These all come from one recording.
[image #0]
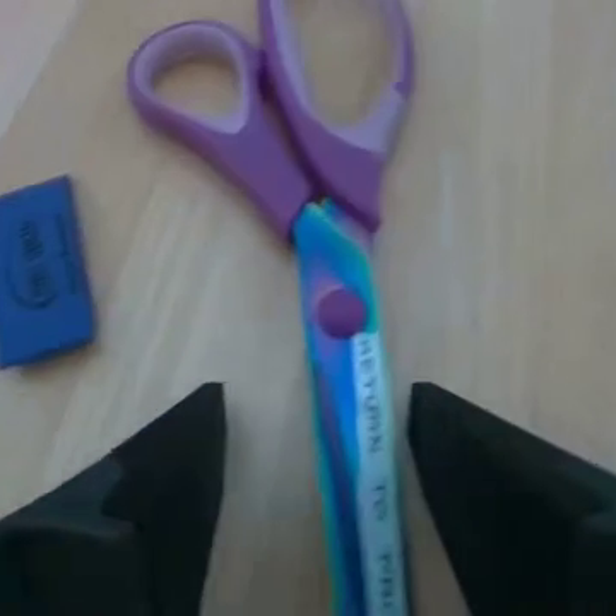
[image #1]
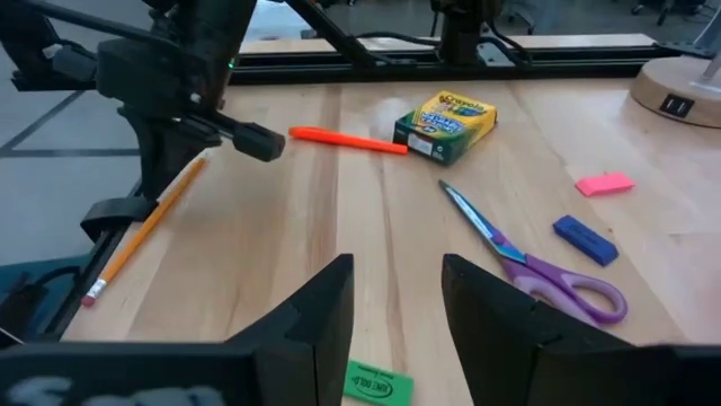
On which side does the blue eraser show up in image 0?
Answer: Left.
